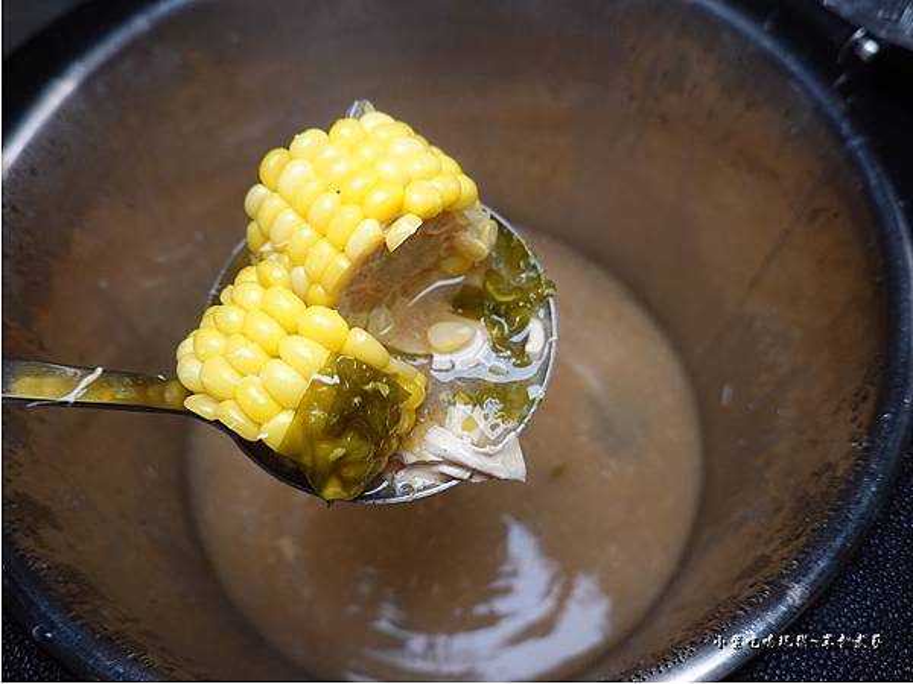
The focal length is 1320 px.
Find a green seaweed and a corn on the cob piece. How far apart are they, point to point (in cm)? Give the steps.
Green seaweed: at (346, 427), depth ~ 29.3 cm
Corn on the cob piece: at (364, 209), depth ~ 30.2 cm
Gap across the image ~ 5.0 cm
Depth gap = 30.2 - 29.3 = 0.9 cm
Distance = sqrt(gap across the image**2 + depth gap**2) = sqrt(5.0**2 + 0.9**2) = 5.1 cm
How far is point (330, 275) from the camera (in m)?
0.300
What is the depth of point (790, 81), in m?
0.356
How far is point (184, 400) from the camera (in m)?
0.299
